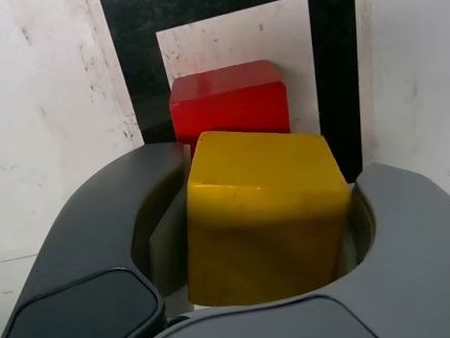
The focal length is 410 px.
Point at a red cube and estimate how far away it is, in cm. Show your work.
Position in the image: (232, 100)
Edges: (170, 113), (286, 94)
Span in pixels = sqrt((286 - 170)^2 + (113 - 94)^2) = 118 px
Physical span: about 4.1 cm
Distance = focal length * physical span / span in pixels = 410 * 4.1 / 118 = 14.2 cm
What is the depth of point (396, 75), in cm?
17.2
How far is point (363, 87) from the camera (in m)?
0.175
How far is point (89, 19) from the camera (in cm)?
16.2
